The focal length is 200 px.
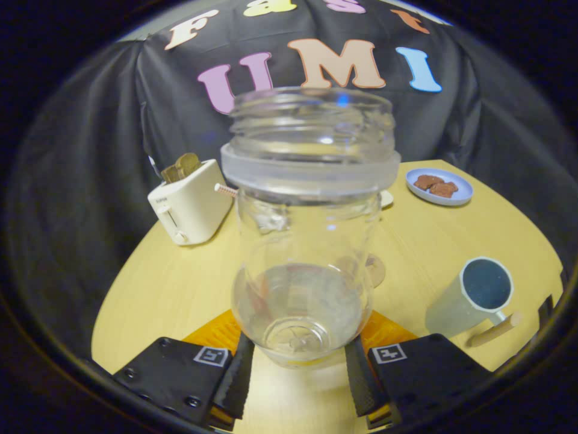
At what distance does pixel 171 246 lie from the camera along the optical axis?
0.438 metres

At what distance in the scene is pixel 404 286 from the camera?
0.760ft

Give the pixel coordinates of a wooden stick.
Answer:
(495, 329)

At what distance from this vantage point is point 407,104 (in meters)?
0.578

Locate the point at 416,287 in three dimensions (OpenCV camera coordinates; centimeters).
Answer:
(18.2, 11.5, 22.2)

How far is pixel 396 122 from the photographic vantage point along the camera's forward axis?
0.632 meters

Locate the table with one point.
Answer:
[177,283]

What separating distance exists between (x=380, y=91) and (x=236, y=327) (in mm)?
884

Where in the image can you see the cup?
(472, 295)

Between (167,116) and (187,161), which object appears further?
(167,116)

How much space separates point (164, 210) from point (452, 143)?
113.7cm

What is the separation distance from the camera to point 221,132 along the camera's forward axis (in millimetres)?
682

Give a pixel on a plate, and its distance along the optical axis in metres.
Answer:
(456, 199), 0.338 metres

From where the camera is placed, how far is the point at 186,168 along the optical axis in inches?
15.97

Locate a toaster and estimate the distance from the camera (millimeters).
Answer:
(190, 205), 363 millimeters

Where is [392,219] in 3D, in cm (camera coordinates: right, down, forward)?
(21.5, 0.3, 37.0)

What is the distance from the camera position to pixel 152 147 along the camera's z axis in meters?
0.673

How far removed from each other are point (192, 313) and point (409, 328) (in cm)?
31.7

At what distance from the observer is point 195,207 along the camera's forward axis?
0.376 meters

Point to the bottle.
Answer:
(306, 241)

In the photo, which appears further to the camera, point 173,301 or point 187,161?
point 187,161

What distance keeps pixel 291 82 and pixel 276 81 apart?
5.8 cm
